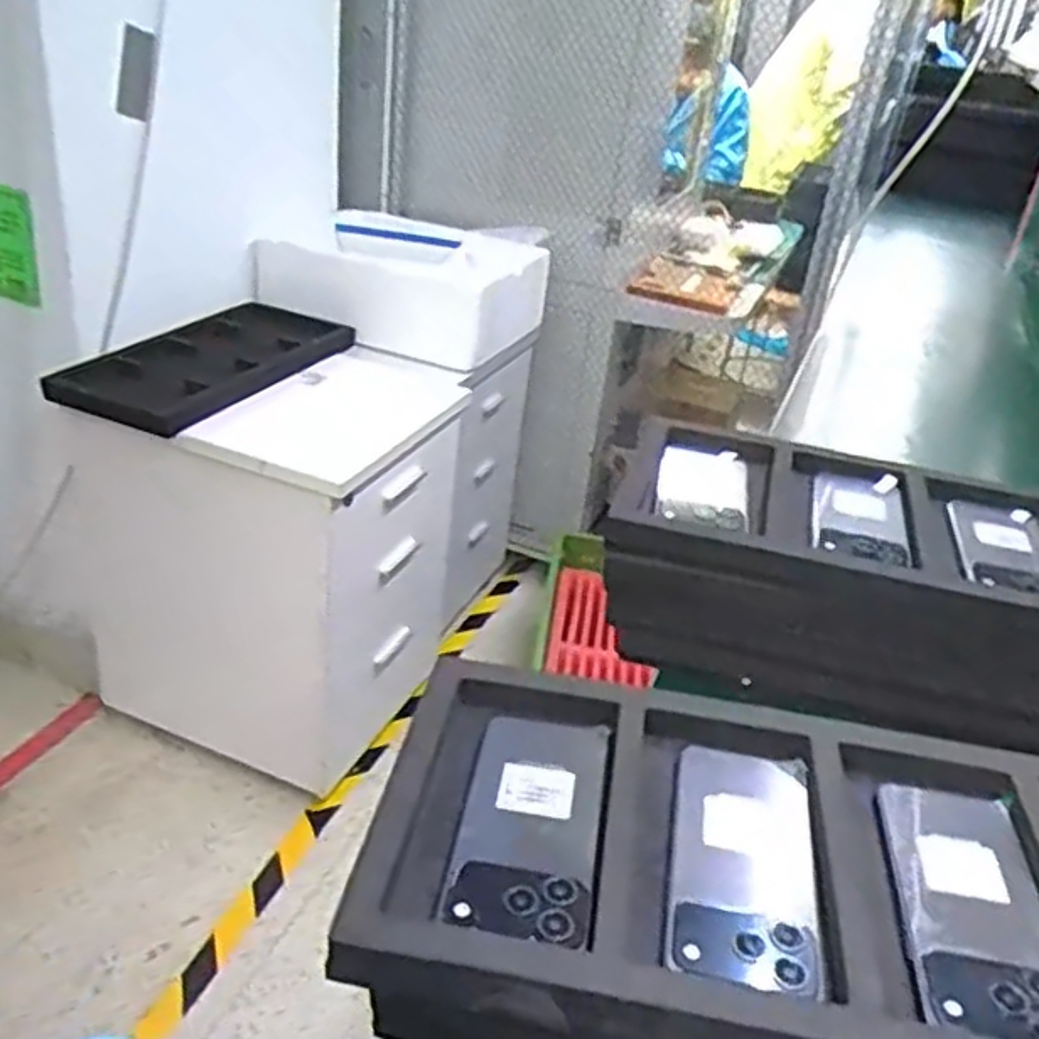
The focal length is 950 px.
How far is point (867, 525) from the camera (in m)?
0.746
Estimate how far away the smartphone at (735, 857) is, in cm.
47.9
